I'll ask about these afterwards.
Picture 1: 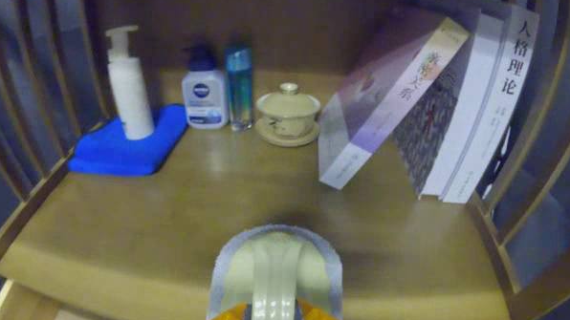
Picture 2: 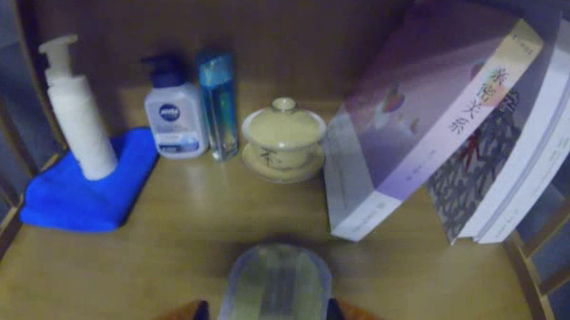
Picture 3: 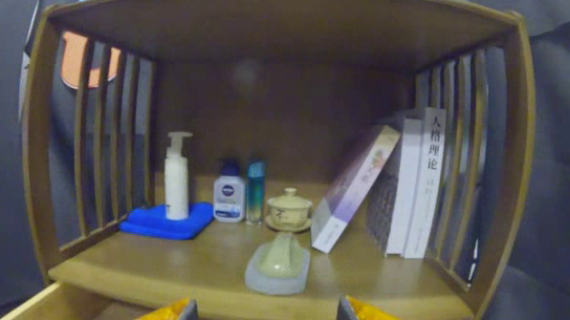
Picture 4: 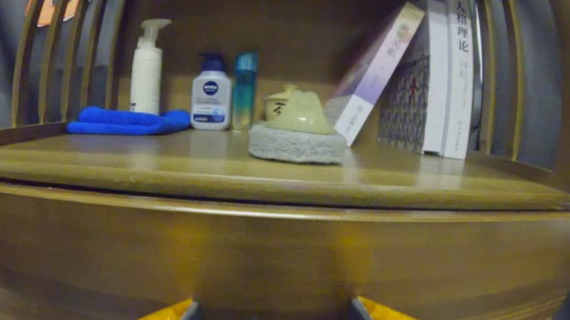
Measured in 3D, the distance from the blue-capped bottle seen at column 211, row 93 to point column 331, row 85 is 196 mm.
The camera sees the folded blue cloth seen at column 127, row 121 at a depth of 343 mm.
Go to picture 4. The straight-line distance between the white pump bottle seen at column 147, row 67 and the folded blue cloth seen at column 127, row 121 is 115 mm.
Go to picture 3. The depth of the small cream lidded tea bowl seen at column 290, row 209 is 533 mm.
